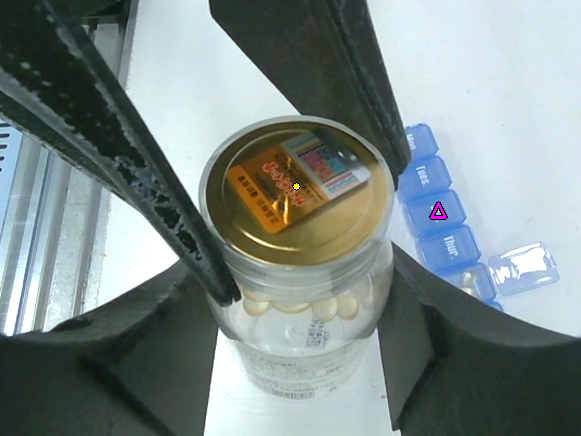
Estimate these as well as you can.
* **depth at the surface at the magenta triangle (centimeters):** 31.1
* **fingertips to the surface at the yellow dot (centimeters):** 6.8
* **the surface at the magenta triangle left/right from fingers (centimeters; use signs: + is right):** 10.0
